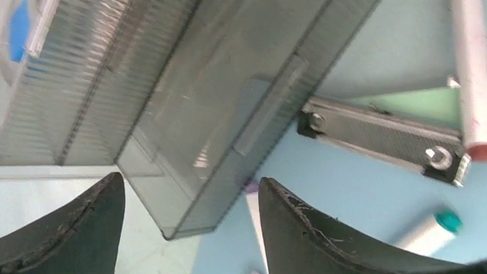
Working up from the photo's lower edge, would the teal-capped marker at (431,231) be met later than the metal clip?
no
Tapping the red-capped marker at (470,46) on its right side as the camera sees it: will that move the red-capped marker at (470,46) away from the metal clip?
no
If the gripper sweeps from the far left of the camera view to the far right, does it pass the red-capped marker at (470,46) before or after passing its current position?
after
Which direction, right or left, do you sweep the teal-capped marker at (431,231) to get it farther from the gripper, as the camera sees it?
right
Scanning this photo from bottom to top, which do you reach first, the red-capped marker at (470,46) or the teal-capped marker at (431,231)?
the teal-capped marker
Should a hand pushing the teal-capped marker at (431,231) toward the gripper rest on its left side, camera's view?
no
